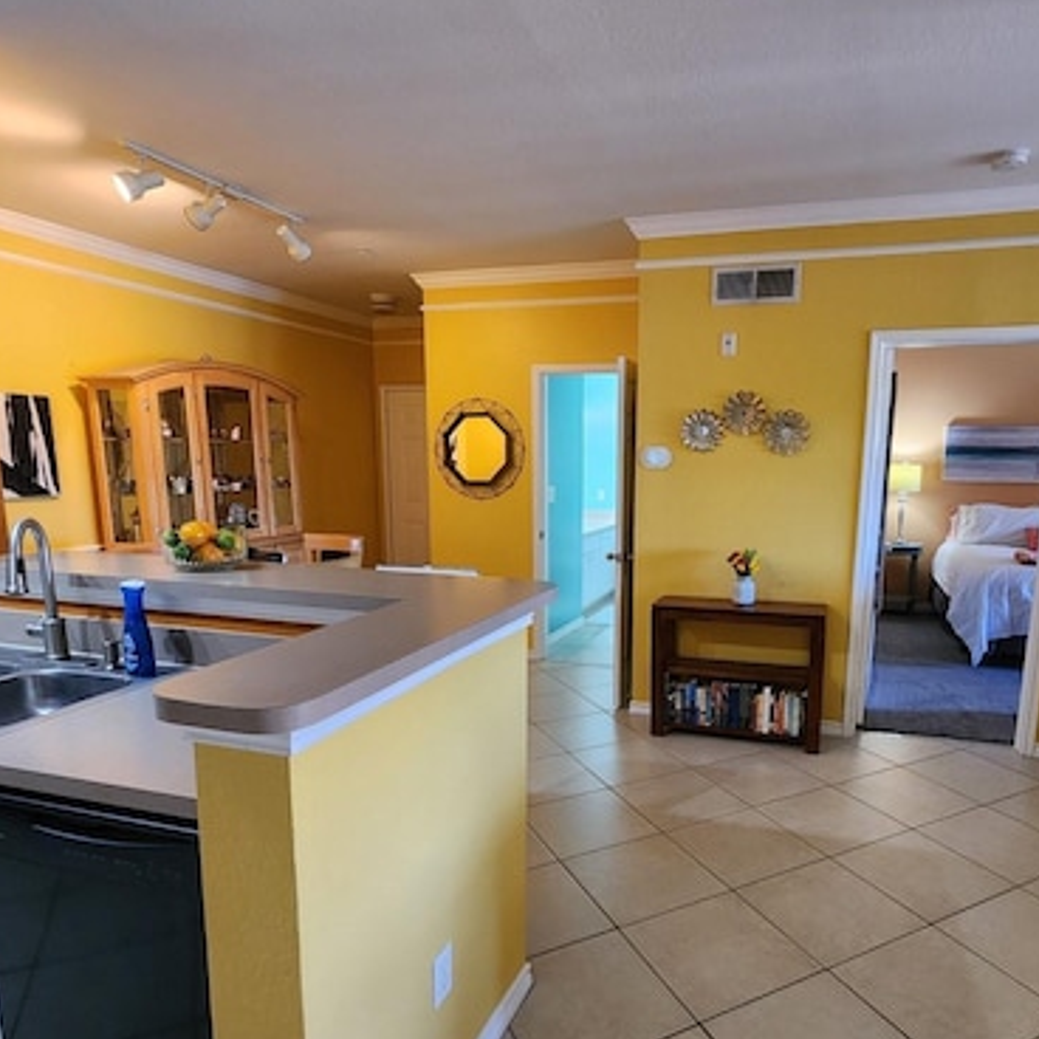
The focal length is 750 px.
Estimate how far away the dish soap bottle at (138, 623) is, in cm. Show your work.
Edges: (130, 579), (142, 678)
Physical span ≈ 24.2 cm
Apparent span = √((142 - 130)² + (678 - 579)²) = 100 px
Distance = focal length · physical span / apparent span = 750 · 24.2 / 100 = 181.5 cm
